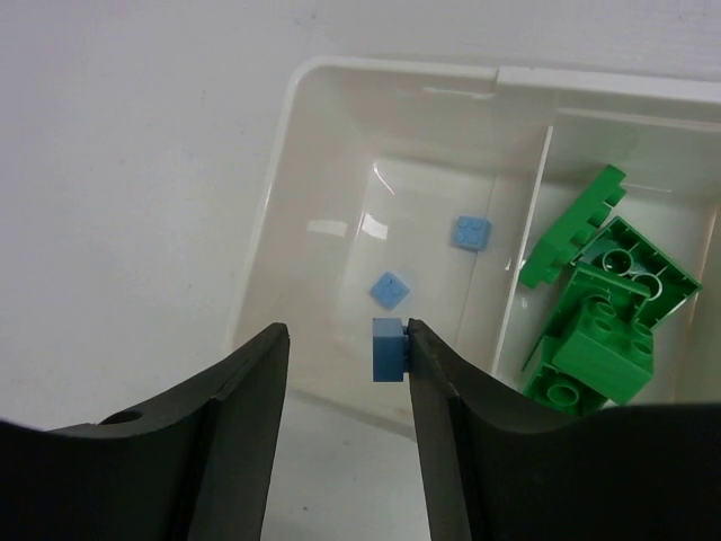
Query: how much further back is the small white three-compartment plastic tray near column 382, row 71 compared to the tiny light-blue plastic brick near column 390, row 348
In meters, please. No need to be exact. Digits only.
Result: 0.04
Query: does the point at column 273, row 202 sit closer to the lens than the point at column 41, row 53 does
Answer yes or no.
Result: Yes.
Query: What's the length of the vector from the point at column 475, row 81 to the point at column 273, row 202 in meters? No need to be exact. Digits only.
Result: 0.10
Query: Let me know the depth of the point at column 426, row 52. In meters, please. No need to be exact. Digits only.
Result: 0.27
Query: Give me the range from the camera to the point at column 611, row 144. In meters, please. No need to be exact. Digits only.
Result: 0.19
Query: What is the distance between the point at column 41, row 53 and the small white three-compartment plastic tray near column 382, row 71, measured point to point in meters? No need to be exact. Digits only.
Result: 0.35
